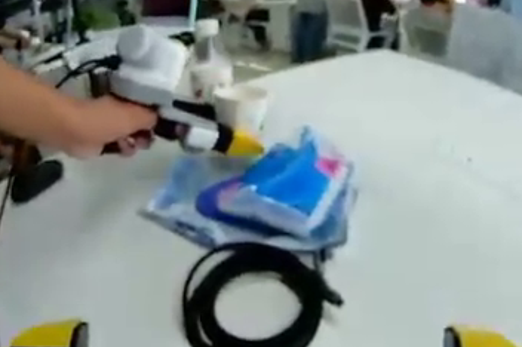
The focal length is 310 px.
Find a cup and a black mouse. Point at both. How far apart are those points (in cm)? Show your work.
Cup: pixel (240, 104), depth: about 33.6 cm
Black mouse: pixel (36, 178), depth: about 38.2 cm
Difference across the image: about 32.2 cm
Depth difference = 38.2 - 33.6 = 4.6 cm
Straight-line distance = sqrt(difference across the image^2 + depth difference^2) = sqrt(32.2^2 + 4.6^2) = 32.5 cm
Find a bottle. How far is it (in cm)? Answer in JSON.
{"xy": [211, 70], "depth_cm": 38.9}
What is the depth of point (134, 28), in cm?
25.2
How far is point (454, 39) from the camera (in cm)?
93.4
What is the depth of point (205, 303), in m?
0.228
